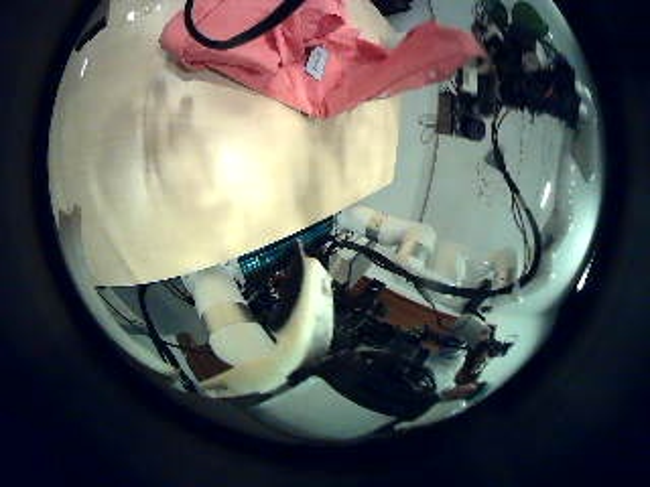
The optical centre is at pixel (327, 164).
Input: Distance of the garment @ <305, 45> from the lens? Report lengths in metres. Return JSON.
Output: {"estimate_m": 0.237}
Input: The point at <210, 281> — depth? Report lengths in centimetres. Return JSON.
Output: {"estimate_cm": 18.4}
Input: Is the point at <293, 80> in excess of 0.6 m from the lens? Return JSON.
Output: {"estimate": false}
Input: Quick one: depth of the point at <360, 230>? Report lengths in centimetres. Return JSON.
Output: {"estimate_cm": 45.9}
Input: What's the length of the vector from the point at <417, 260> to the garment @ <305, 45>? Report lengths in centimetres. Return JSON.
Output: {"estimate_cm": 52.6}
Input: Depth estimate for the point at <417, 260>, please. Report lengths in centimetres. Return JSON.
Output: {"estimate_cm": 29.9}
